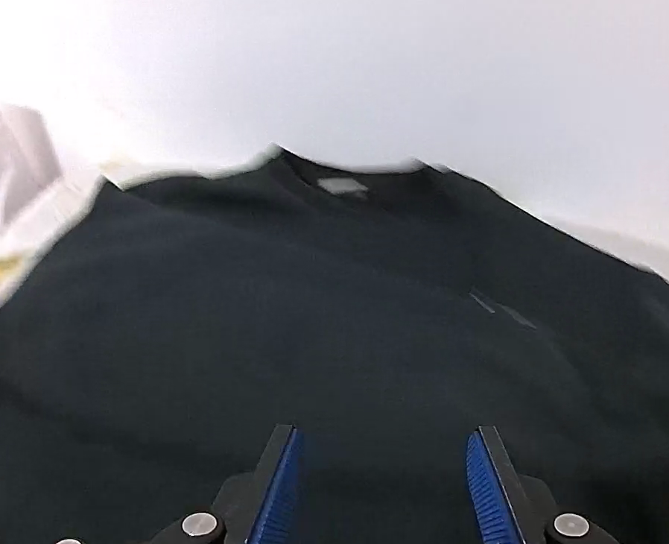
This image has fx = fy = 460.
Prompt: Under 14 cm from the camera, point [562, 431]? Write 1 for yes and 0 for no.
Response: 0

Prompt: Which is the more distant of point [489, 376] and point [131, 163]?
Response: Point [131, 163]

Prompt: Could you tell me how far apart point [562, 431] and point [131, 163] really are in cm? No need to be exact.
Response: ~57 cm

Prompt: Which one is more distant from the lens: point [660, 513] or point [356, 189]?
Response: Point [356, 189]

